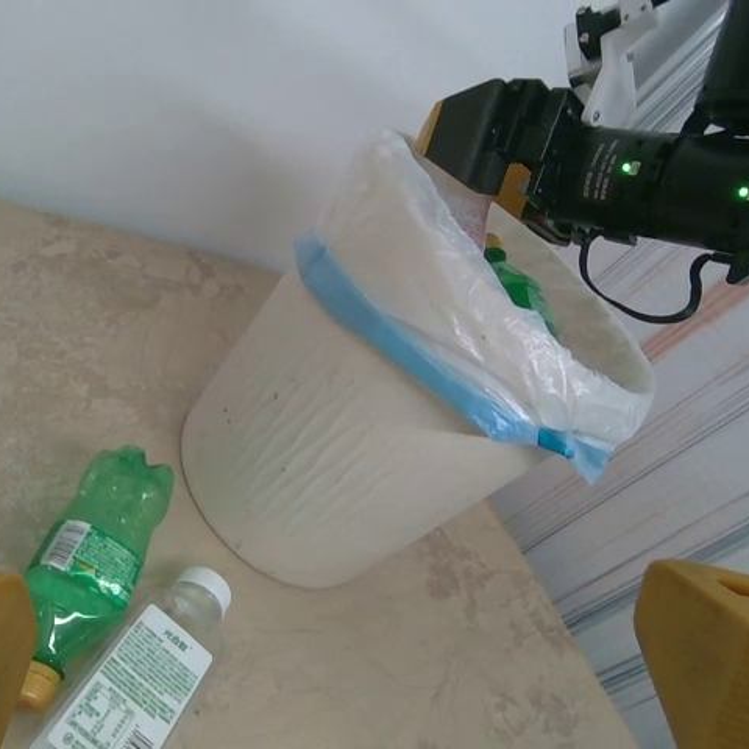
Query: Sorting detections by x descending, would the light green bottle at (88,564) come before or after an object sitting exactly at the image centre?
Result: after
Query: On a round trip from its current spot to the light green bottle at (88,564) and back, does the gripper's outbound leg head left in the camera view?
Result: yes
